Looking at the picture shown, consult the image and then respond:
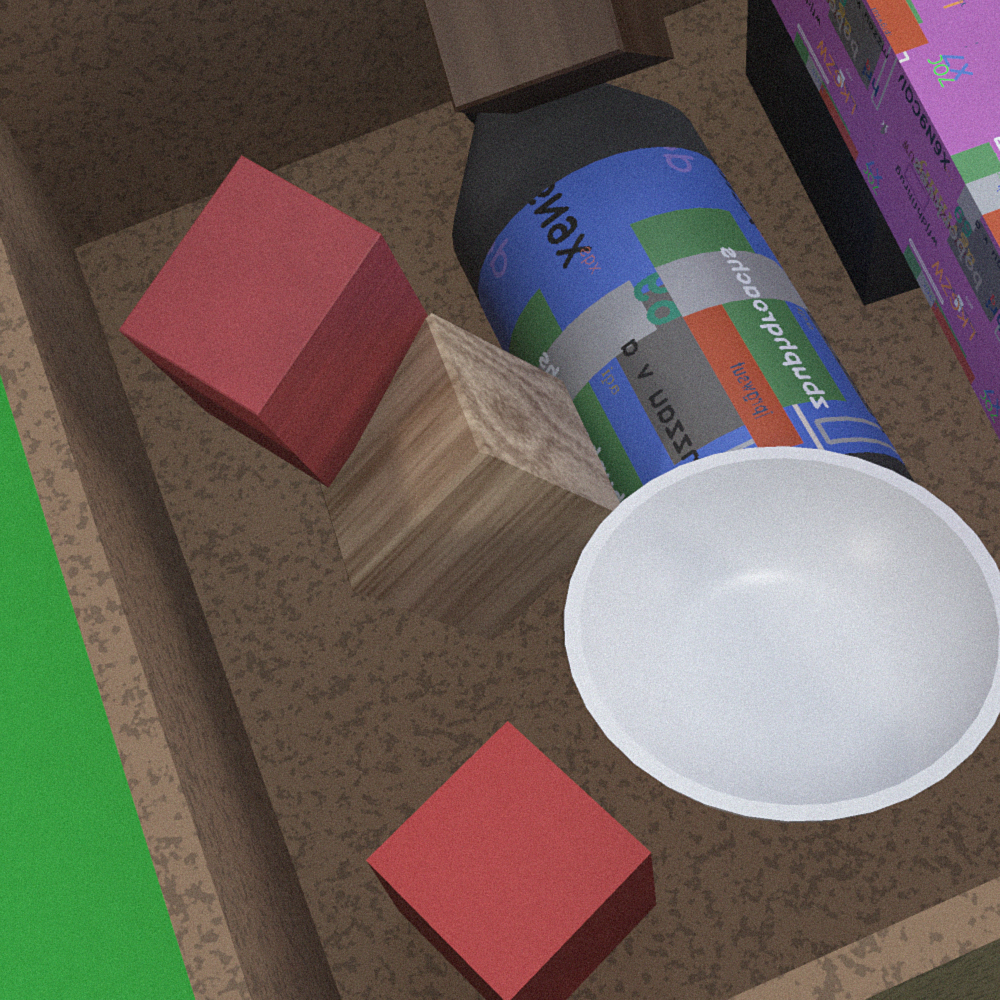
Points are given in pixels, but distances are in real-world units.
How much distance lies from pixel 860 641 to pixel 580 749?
9.0cm

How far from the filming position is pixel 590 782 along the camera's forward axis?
15.36 inches

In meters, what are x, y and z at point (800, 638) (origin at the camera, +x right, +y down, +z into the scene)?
(0.059, 0.027, 0.328)

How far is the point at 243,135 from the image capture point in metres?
0.47

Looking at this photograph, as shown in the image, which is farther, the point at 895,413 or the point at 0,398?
the point at 0,398

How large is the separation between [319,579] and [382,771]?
5.4 centimetres

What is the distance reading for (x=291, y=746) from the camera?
402mm

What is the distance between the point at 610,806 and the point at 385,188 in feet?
0.63

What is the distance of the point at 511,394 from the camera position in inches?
13.88

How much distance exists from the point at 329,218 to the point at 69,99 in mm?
153

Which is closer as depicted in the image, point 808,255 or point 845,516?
point 845,516

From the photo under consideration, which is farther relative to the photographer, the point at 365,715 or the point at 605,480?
the point at 365,715

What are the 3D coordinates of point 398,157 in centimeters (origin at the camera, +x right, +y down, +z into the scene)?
(-2.9, -9.9, 48.3)

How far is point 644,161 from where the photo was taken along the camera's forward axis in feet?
1.28

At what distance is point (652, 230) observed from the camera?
378 millimetres

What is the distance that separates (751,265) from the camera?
0.38m

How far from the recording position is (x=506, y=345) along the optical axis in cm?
40.3
